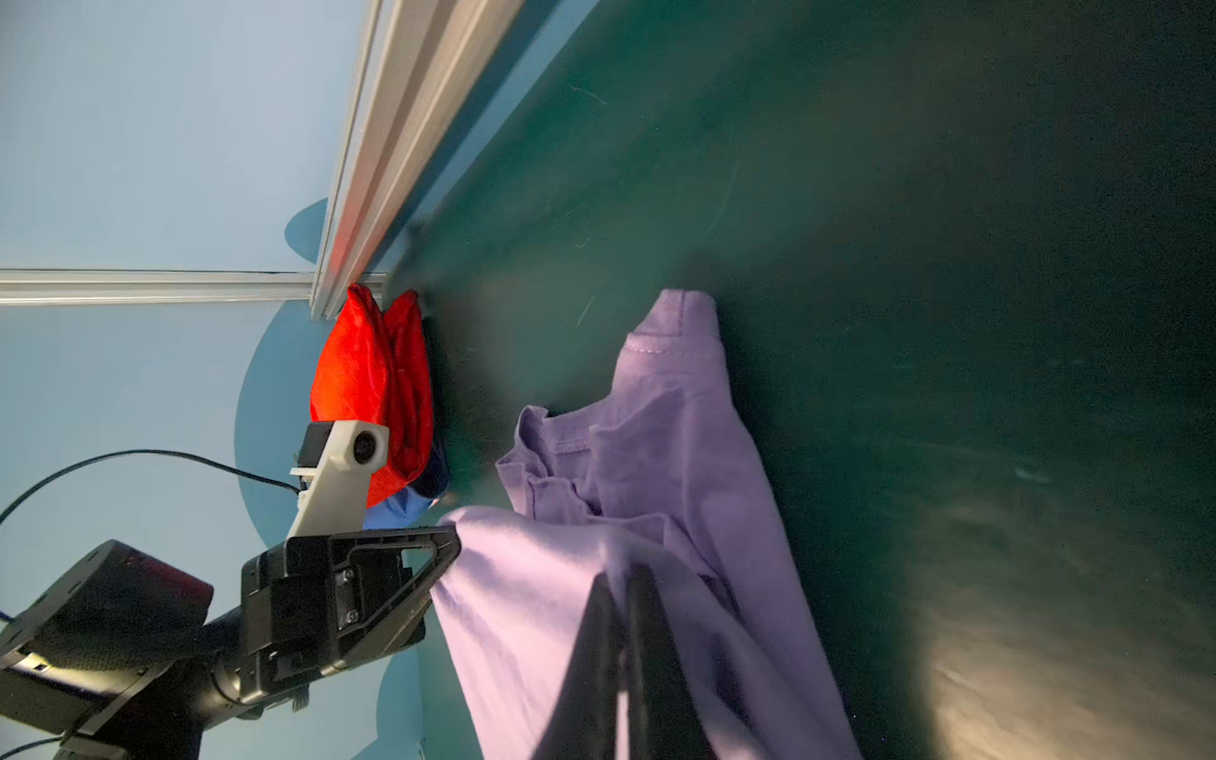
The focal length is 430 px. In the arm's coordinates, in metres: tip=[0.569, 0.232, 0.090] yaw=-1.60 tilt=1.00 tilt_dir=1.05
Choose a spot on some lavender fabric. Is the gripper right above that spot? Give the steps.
Lavender fabric: pixel (635, 479)
Going straight down, the gripper lands at: (760, 522)
Gap right in the image ≈ -0.045 m
Gap up in the image ≈ 0.003 m
Image right, in the arm's axes = (cos(yaw), sin(yaw)) = (cos(-1.60), sin(-1.60)) = (-0.029, -1.000)
Image up, in the arm's axes = (-sin(yaw), cos(yaw)) = (1.000, -0.029)
Move = gap right × image right + gap up × image up = -0.045 × (-0.029, -1.000) + 0.003 × (1.000, -0.029) = (0.004, 0.045) m
Target = tip + move = (0.569, 0.232) + (0.004, 0.045) = (0.573, 0.277) m
Distance to move = √(0.004² + 0.045²) = 0.045 m
Lined up (within 0.02 m)? 0.045 ≥ 0.02, so no
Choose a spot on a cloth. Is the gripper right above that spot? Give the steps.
Cloth: pixel (373, 370)
Going straight down, the gripper lands at: (760, 522)
Gap right in the image ≈ -0.392 m
Gap up in the image ≈ 0.015 m
Image right, in the arm's axes = (cos(yaw), sin(yaw)) = (cos(-1.60), sin(-1.60)) = (-0.029, -1.000)
Image up, in the arm's axes = (-sin(yaw), cos(yaw)) = (1.000, -0.029)
Move = gap right × image right + gap up × image up = -0.392 × (-0.029, -1.000) + 0.015 × (1.000, -0.029) = (0.026, 0.392) m
Target = tip + move = (0.569, 0.232) + (0.026, 0.392) = (0.595, 0.624) m
Distance to move = √(0.026² + 0.392²) = 0.393 m
Lined up (within 0.02 m)? 0.393 ≥ 0.02, so no
